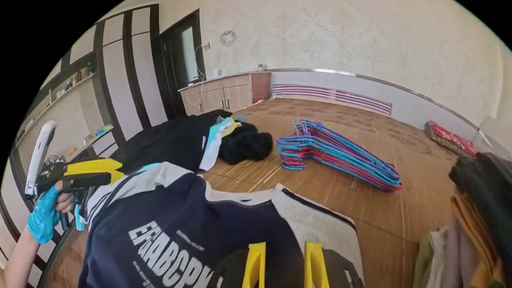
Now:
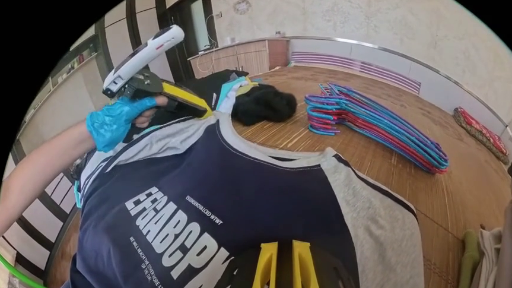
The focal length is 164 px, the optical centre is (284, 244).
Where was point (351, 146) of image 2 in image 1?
[316, 177]
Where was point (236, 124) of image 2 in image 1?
[222, 164]
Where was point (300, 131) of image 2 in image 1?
[274, 168]
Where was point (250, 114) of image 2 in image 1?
[233, 155]
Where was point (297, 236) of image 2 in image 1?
hidden
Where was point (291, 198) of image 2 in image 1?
[262, 228]
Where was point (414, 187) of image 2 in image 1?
[371, 207]
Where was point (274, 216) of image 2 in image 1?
[248, 243]
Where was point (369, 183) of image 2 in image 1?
[327, 210]
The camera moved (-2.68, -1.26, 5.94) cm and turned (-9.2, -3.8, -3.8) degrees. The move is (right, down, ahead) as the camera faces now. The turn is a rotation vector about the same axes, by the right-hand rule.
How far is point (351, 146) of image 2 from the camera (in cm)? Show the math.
In image 1: (316, 177)
Lens distortion: too large to triangulate
Depth by eye ≈ 30.9 cm
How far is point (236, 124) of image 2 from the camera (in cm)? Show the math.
In image 1: (222, 164)
Lens distortion: too large to triangulate
Depth by eye ≈ 35.9 cm
